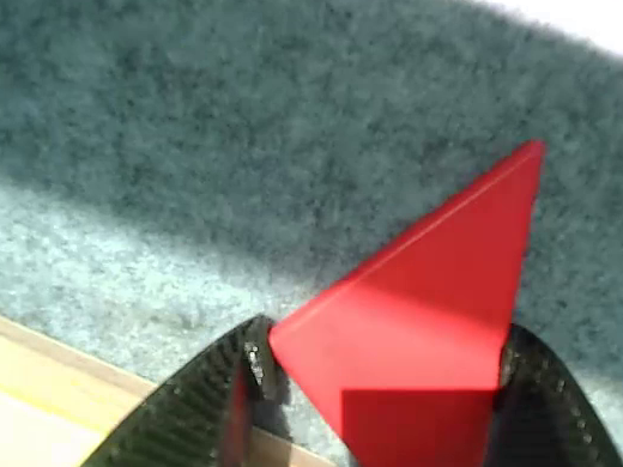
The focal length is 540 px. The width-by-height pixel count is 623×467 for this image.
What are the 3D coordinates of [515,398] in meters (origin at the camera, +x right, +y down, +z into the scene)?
(0.037, 0.030, 0.096)

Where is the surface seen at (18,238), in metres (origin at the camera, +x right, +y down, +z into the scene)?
(-0.063, 0.001, 0.120)

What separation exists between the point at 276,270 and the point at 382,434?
4.1 centimetres

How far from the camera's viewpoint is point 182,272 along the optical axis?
11.9 cm

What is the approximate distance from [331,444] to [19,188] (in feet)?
0.289

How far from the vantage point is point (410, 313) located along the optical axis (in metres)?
0.105

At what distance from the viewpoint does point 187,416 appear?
92 mm

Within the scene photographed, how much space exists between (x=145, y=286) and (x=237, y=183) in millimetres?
30

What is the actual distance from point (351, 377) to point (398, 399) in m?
0.010

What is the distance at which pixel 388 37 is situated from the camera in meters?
0.112

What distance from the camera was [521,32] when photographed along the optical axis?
4.35 inches

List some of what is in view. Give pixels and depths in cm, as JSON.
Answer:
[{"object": "red plastic triangle", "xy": [416, 329], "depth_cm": 10.6}]

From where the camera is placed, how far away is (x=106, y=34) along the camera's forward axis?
114 millimetres

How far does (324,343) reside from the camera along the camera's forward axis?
10.8cm

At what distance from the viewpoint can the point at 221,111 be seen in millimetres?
115
